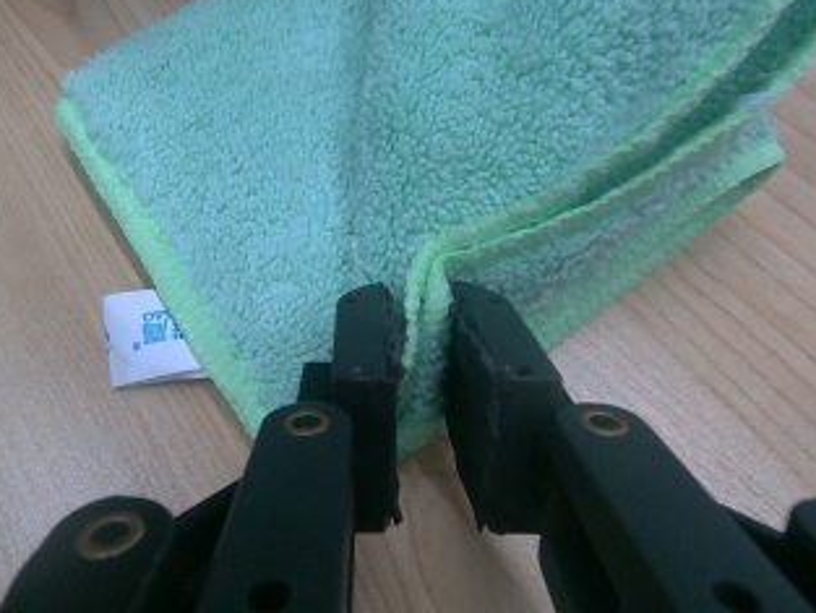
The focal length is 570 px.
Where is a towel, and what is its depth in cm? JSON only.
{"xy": [337, 136], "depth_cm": 12.1}
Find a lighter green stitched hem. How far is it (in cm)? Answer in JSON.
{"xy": [209, 343], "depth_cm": 10.8}
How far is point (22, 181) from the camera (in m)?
0.150
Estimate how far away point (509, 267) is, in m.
0.097
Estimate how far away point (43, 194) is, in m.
0.147
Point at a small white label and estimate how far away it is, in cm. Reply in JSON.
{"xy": [149, 353], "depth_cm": 12.4}
